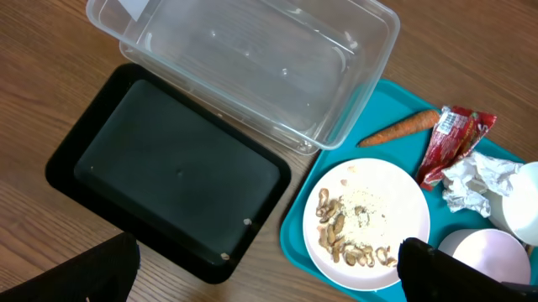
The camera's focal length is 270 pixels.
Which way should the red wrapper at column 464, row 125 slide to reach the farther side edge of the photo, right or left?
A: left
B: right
A
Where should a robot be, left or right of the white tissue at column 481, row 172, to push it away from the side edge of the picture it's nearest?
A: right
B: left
A
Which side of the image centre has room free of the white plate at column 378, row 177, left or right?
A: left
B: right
A
